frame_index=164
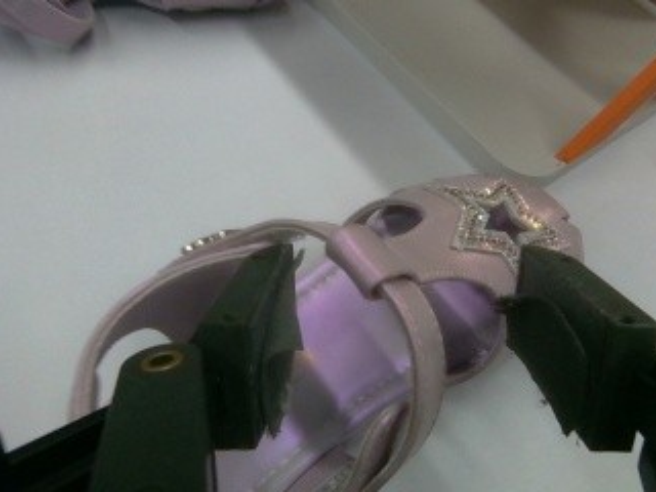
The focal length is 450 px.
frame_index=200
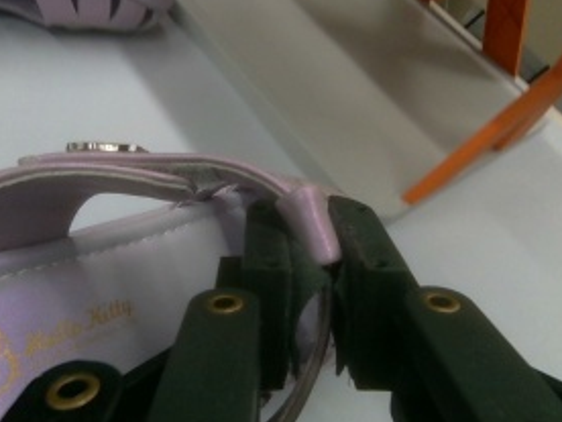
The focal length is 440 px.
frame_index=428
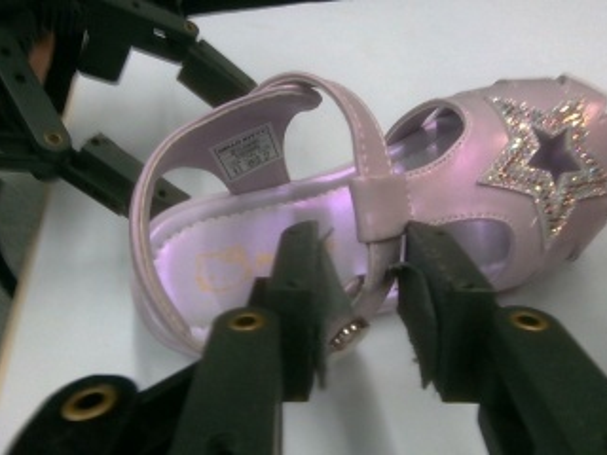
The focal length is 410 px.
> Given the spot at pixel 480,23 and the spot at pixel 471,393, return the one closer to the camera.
spot at pixel 471,393
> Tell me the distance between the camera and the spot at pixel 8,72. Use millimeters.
136
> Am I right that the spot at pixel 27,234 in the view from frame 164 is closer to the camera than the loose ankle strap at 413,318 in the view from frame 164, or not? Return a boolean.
False
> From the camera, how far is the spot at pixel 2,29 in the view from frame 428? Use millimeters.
142
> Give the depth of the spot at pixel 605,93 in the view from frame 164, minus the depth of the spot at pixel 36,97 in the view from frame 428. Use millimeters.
111
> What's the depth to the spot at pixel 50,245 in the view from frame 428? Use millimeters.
189
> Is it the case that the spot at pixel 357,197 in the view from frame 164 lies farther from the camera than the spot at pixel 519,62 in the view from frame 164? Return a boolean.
False
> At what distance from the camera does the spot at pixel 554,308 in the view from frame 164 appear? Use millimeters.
79
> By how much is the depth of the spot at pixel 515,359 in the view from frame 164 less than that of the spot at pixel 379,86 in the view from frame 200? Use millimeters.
138
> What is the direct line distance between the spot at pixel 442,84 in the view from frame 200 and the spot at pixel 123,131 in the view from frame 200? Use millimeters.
244
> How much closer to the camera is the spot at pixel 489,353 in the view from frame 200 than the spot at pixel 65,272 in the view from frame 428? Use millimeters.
117
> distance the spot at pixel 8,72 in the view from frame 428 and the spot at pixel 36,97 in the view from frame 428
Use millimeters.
10
